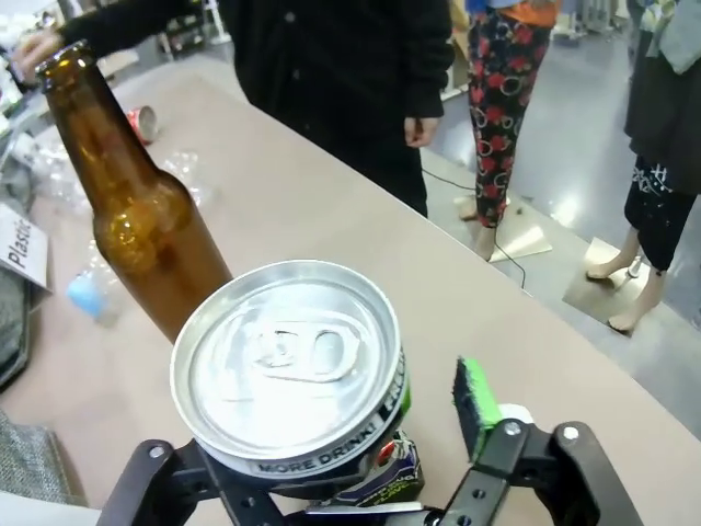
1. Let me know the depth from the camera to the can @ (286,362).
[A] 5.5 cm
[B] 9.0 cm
B
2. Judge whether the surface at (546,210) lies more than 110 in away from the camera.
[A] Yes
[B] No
B
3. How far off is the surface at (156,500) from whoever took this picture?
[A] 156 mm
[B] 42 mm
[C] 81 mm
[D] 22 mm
C
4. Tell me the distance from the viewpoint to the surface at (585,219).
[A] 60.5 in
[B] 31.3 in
A
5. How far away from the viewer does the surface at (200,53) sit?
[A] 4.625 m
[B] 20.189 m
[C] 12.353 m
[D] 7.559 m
A
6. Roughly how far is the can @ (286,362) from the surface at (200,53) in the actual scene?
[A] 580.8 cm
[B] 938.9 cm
A
